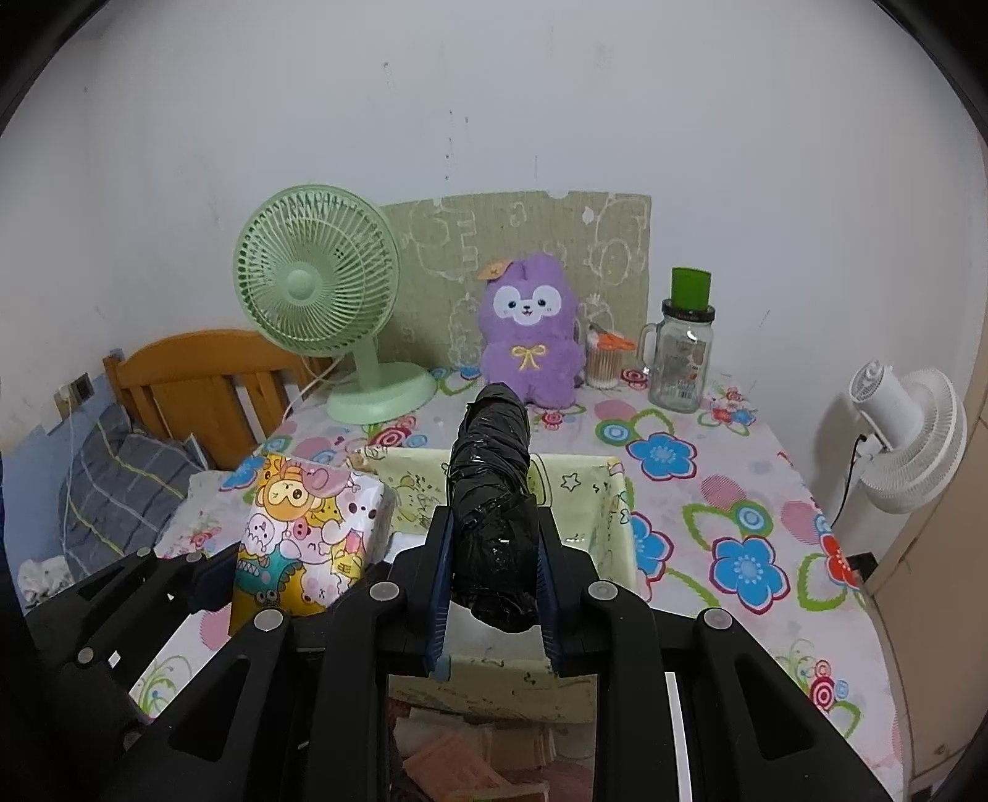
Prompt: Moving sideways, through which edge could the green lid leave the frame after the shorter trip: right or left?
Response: Right

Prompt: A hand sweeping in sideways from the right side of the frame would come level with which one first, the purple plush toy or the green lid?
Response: The green lid

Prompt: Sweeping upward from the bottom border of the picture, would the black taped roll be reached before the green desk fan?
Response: Yes

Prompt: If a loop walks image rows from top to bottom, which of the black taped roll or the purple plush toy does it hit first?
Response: The purple plush toy

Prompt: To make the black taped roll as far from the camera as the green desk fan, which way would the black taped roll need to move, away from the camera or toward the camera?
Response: Away from the camera

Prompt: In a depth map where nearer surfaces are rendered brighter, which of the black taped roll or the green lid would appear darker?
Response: The green lid

